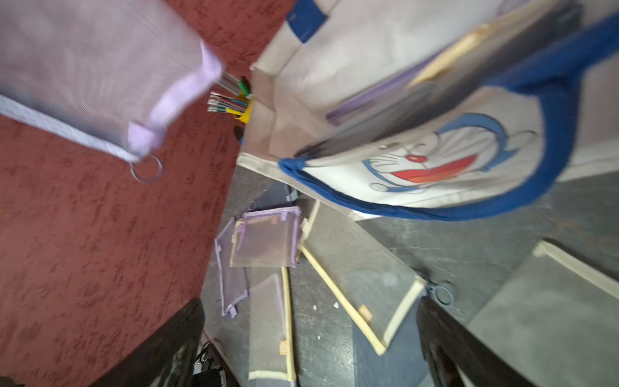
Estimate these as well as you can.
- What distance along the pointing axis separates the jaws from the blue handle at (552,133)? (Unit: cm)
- Roughly 5.7 centimeters ahead of the tips.
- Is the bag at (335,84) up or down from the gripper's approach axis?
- In the tool frame, the vertical direction toward the bag at (335,84) is up.
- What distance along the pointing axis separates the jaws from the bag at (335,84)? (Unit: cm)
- Roughly 28.3 centimeters ahead of the tips.
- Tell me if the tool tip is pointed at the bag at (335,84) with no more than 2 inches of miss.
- no
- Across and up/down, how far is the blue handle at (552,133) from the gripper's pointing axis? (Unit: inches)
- It's 5.3 inches to the right and 2.4 inches up.
